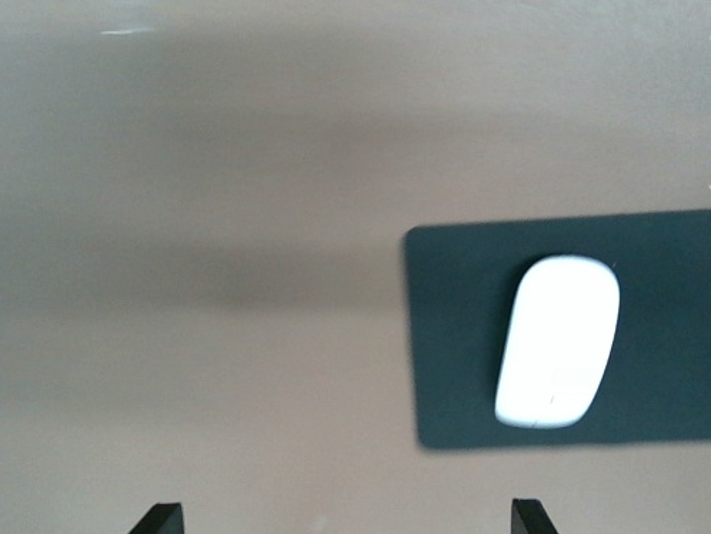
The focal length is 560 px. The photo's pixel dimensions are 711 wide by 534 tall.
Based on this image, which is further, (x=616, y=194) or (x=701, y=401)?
(x=701, y=401)

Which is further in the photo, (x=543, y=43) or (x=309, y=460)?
(x=309, y=460)

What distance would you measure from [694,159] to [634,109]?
43mm

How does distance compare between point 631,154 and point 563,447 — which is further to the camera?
point 563,447

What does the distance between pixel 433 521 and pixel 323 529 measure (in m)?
0.082

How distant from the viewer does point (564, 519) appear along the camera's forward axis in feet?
1.254

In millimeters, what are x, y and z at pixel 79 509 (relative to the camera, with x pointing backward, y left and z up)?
(-413, 207, -182)

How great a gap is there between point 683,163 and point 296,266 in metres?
0.212

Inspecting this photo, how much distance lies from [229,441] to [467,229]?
0.216m

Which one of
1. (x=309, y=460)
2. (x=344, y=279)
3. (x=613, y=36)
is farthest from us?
(x=309, y=460)

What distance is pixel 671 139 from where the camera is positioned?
0.272 m

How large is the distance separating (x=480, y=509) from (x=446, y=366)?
0.418ft

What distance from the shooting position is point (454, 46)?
265mm

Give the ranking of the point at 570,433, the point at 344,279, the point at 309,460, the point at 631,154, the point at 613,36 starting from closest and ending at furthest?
the point at 613,36 < the point at 631,154 < the point at 344,279 < the point at 570,433 < the point at 309,460

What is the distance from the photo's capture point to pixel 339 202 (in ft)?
0.984

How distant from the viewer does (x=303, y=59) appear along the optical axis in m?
0.273

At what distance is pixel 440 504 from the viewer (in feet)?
1.262

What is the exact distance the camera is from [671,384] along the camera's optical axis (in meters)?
0.330

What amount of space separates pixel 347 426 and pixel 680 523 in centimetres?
25.4

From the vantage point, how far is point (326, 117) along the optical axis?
283 mm

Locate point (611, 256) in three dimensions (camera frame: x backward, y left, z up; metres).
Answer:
(-0.300, -0.142, 0.006)

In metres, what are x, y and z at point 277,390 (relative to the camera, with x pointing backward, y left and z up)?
(-0.354, 0.050, -0.079)

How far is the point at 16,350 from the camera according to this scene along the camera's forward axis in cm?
35.7
